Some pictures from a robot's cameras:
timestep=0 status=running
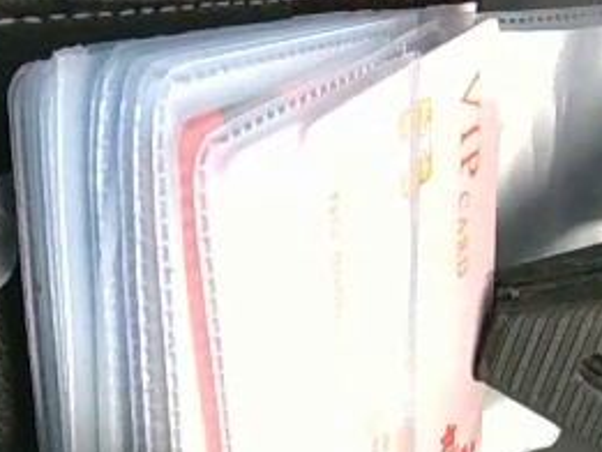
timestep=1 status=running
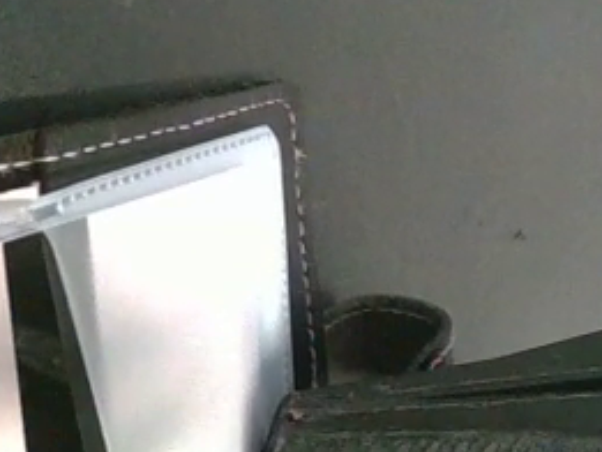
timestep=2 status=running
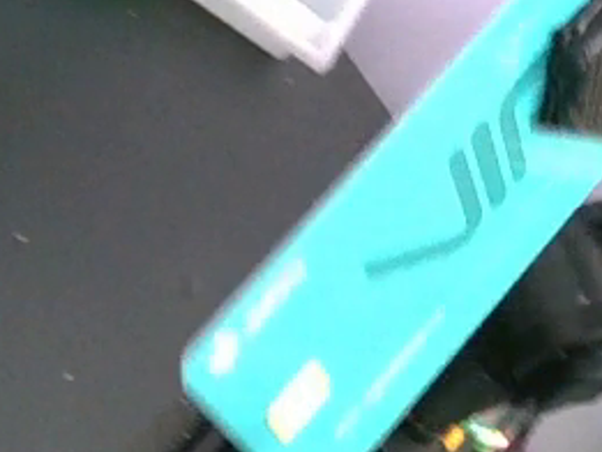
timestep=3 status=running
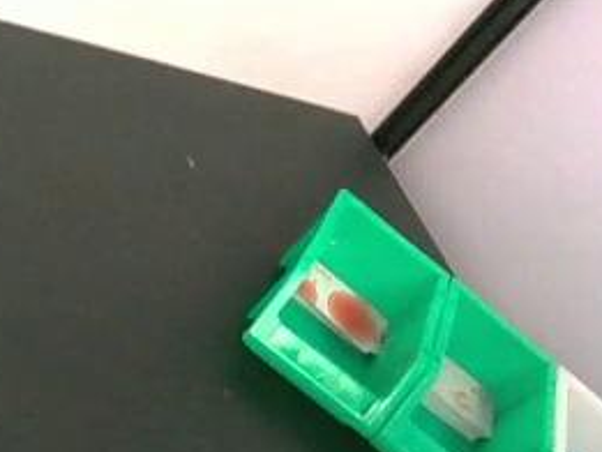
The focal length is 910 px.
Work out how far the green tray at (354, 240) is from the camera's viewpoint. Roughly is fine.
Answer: 779 mm
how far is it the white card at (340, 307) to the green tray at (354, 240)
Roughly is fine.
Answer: 58 mm
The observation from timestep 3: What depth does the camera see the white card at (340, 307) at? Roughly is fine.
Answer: 770 mm
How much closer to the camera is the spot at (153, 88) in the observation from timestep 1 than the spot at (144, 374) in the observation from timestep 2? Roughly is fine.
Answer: 251 mm
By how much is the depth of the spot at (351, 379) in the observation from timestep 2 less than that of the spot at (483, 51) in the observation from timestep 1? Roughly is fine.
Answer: 78 mm
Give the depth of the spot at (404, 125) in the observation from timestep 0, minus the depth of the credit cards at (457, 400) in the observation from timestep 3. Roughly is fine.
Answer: -660 mm
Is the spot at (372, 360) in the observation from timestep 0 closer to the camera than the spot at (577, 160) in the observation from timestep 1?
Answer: yep
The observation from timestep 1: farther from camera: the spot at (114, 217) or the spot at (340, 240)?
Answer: the spot at (340, 240)
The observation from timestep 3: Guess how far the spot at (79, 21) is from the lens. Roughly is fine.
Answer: 822 mm
